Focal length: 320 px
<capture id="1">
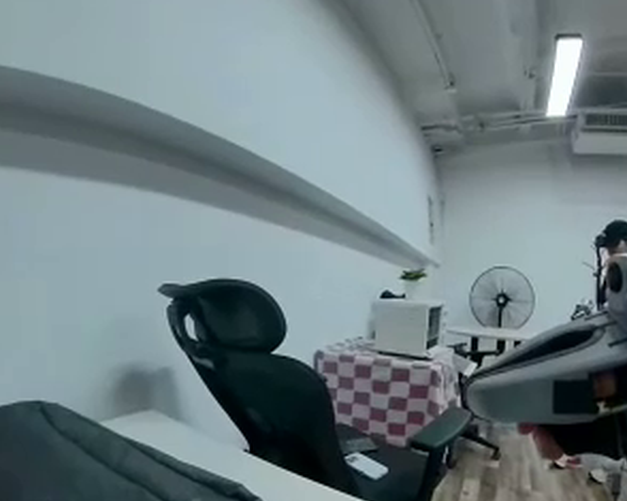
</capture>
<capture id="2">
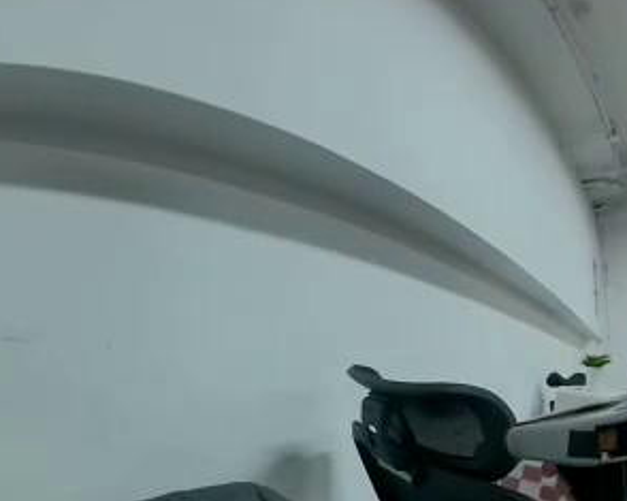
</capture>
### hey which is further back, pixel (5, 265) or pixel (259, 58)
Pixel (259, 58).

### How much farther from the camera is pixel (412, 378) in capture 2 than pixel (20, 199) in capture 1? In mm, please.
457 millimeters.

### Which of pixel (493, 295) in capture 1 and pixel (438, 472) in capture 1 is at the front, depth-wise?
Pixel (438, 472) in capture 1.

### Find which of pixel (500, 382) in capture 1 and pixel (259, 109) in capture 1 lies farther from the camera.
Pixel (259, 109) in capture 1.

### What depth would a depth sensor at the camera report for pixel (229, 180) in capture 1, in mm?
Roughly 1185 millimeters.

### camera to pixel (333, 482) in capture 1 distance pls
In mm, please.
Roughly 568 millimeters.

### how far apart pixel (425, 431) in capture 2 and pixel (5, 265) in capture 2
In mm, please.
Roughly 762 millimeters.

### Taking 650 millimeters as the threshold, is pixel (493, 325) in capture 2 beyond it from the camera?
Yes.

